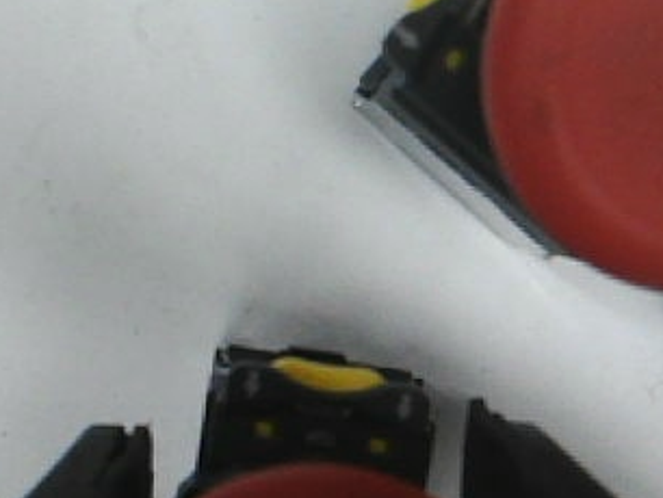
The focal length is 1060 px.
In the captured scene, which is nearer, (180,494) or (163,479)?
(180,494)

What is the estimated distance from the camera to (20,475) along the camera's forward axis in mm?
162

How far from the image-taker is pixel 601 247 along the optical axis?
0.301 ft

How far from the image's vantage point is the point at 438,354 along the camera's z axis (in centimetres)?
16.8

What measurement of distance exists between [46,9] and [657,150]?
10.0 centimetres

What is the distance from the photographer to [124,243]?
0.16 meters

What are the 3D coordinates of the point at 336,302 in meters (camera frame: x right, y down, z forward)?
(0.001, 0.008, 0.166)

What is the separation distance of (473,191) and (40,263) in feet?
0.22

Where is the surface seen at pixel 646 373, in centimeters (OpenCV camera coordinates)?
(5.1, 2.0, 17.3)

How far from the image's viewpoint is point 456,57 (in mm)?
122

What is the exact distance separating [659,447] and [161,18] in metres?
0.10

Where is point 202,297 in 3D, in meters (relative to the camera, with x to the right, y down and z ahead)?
(-0.020, 0.008, 0.163)

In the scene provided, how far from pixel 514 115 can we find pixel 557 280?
8.3cm

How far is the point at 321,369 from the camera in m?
0.13

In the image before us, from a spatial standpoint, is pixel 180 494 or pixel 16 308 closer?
pixel 180 494

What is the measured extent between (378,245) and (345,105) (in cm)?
2.2

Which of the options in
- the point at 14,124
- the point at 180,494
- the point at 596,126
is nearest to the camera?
the point at 596,126

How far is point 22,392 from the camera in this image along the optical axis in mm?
161

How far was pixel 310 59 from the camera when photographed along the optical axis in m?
0.16

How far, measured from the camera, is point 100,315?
162mm

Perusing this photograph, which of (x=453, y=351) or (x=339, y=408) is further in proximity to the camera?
(x=453, y=351)

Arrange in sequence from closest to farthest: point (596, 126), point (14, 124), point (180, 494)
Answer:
point (596, 126) → point (180, 494) → point (14, 124)

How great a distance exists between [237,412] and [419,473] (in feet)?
0.07
